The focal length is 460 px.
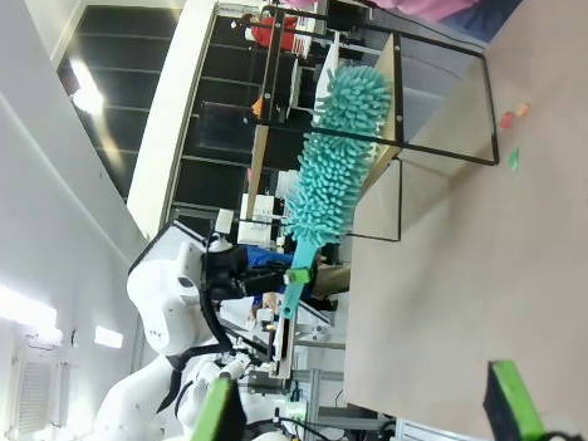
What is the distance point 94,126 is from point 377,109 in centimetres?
449.4

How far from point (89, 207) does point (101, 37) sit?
2.149m

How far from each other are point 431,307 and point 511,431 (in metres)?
0.649

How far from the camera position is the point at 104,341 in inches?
159.19

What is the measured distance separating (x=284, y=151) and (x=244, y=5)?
5.771 ft

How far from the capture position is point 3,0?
1799 millimetres

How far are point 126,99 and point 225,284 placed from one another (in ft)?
14.209

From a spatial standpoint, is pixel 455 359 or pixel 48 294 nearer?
pixel 455 359

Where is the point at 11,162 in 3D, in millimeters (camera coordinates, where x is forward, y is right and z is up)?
(2272, -1617, 355)

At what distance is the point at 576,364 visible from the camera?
13.71 inches

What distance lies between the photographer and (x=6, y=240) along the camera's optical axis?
230.3cm

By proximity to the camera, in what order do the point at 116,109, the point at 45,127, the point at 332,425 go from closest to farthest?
1. the point at 332,425
2. the point at 45,127
3. the point at 116,109

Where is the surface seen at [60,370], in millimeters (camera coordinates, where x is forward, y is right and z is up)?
(3089, -1812, -1128)

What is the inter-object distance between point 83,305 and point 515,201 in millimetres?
3700

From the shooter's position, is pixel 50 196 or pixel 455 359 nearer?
pixel 455 359

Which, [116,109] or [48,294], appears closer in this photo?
[48,294]

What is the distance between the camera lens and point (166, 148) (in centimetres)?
451.1

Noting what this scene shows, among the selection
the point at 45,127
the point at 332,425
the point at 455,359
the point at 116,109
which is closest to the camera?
the point at 455,359

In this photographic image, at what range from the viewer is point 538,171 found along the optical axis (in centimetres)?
46.4

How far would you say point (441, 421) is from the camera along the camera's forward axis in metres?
0.597

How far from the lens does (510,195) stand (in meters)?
0.520

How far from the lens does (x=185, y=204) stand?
15.538 feet

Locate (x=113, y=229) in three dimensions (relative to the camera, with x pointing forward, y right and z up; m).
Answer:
(4.168, -1.733, -0.068)
